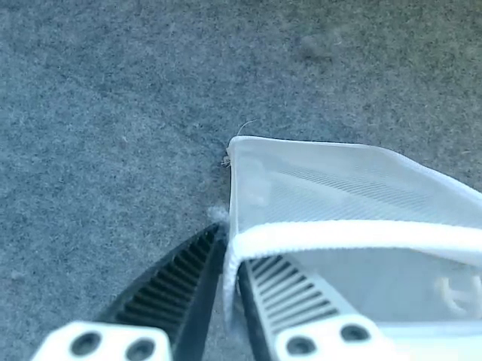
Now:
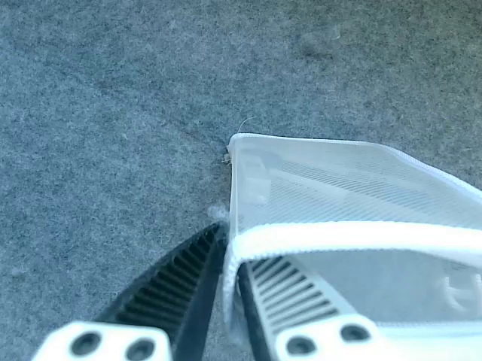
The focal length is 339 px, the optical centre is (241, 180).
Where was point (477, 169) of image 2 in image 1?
[476, 172]
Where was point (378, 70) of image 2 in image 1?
[377, 73]
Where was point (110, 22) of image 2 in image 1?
[110, 25]
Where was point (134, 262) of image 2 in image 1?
[133, 265]
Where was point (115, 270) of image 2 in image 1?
[115, 273]
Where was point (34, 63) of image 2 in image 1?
[33, 66]
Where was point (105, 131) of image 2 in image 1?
[104, 134]
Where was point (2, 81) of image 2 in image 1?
[2, 84]
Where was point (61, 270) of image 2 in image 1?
[61, 272]
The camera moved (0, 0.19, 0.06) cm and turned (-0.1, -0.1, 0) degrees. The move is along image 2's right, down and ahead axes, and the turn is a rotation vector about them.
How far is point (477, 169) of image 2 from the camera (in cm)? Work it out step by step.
Match in image 1: (476, 172)
Lens distortion: small
Corrected for the turn = (476, 172) rotated by (0.1, 0.1, 0) degrees = (477, 171)
Disparity in y = 171 − 169 = 2 px, too small to triangulate
Estimated depth ≈ 29.8 cm
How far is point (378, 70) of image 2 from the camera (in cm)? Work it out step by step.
Match in image 1: (377, 73)
Lens distortion: small
Corrected for the turn = (377, 73) rotated by (0.1, 0.1, 0) degrees = (378, 72)
Disparity in y = 72 − 70 = 2 px, too small to triangulate
Estimated depth ≈ 30.5 cm
